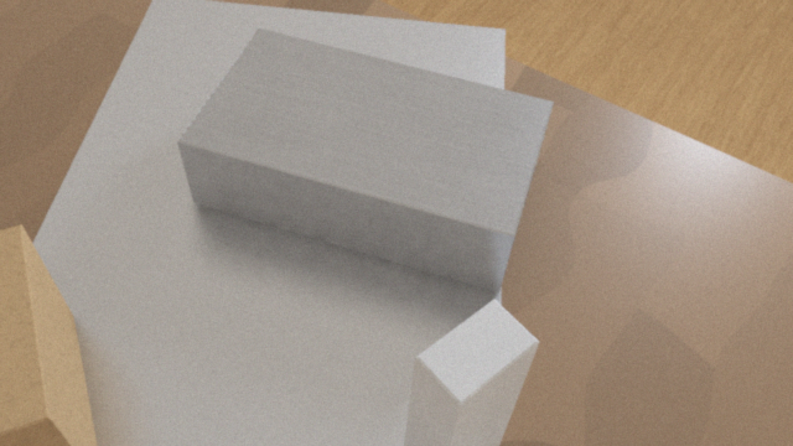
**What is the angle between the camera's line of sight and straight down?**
38 degrees

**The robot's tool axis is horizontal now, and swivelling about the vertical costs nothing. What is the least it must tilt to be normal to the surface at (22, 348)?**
90 degrees

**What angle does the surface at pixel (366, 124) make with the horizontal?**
0 degrees

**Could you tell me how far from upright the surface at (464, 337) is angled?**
90 degrees

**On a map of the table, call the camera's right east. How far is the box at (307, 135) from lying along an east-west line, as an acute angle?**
18 degrees

